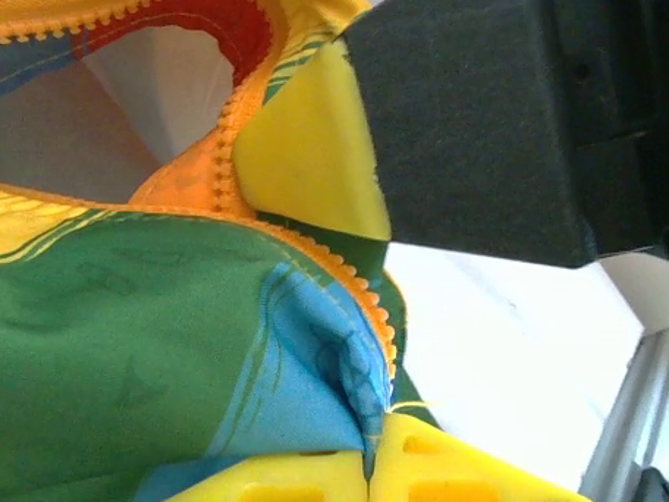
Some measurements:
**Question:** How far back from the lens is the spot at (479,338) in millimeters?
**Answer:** 370 millimeters

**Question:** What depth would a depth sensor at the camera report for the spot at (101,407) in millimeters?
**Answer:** 74 millimeters

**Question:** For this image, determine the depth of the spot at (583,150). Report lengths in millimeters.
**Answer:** 94 millimeters

